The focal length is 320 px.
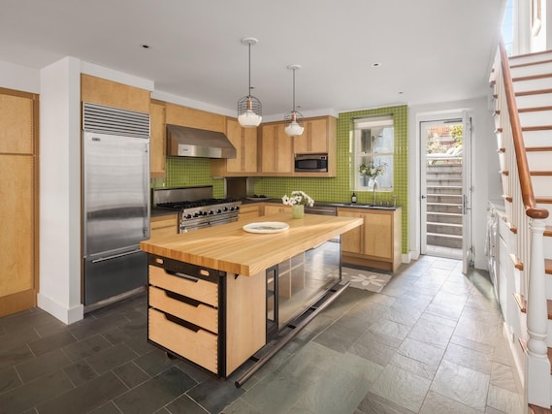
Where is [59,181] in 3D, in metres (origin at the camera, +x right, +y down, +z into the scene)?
(-2.14, -0.25, 3.05)

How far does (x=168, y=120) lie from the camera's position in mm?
4235

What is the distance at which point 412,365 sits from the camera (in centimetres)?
236

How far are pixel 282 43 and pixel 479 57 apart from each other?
202 centimetres

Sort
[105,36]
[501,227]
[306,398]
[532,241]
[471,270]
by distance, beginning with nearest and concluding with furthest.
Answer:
[532,241] < [306,398] < [105,36] < [501,227] < [471,270]

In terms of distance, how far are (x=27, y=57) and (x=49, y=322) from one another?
2.55 metres

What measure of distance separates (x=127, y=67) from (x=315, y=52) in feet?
6.41

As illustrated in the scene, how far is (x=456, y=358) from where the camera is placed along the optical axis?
2.46 metres

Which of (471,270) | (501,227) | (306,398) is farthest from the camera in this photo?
(471,270)

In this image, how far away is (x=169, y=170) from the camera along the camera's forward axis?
4780 mm

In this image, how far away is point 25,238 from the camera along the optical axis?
3.24 m

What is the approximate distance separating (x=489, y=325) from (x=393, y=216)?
1.94 m

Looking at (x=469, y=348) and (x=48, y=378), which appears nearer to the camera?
(x=48, y=378)

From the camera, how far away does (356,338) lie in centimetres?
273

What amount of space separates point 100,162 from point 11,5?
142 cm

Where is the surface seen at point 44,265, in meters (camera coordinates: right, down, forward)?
(-2.48, 0.62, 3.29)

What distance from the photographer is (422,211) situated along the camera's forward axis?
5464mm

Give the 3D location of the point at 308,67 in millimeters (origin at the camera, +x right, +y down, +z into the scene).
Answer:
(351, -1500, 3416)

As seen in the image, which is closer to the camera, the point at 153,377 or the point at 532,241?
the point at 532,241

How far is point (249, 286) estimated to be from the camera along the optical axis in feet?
7.10

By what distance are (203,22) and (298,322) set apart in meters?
2.64

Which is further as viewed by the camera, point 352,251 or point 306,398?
point 352,251

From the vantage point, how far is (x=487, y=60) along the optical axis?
3.32 metres
